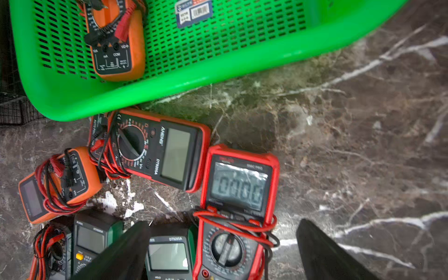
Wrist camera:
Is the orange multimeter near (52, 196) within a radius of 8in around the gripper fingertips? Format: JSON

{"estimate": false}

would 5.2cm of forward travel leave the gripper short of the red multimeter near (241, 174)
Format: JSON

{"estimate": true}

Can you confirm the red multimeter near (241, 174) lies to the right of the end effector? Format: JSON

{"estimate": true}

